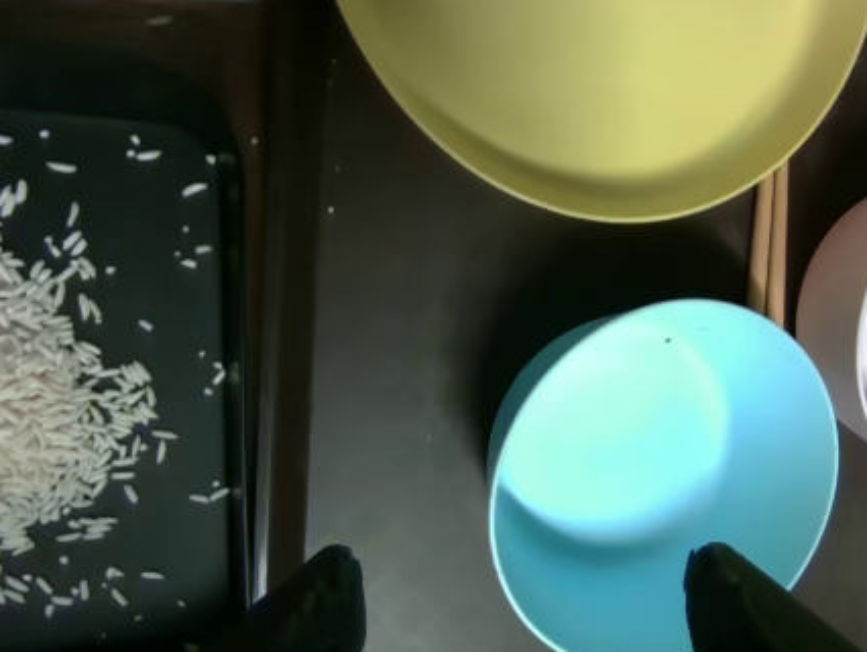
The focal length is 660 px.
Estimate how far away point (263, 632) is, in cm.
7.0
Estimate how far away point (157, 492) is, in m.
0.20
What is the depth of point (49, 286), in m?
0.18
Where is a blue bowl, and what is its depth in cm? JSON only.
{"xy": [658, 467], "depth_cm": 25.2}
